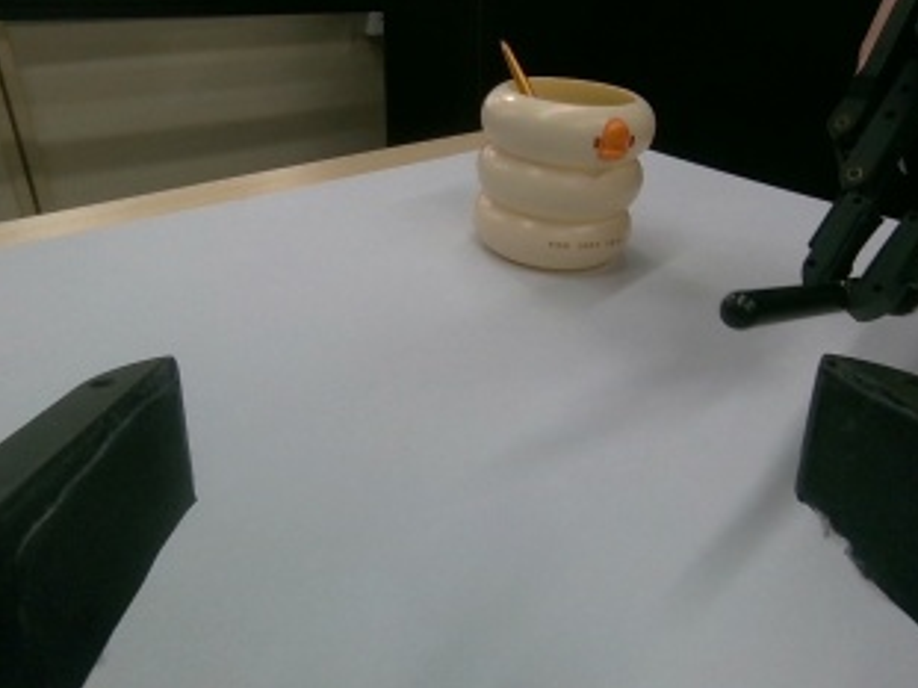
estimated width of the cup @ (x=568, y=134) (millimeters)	96
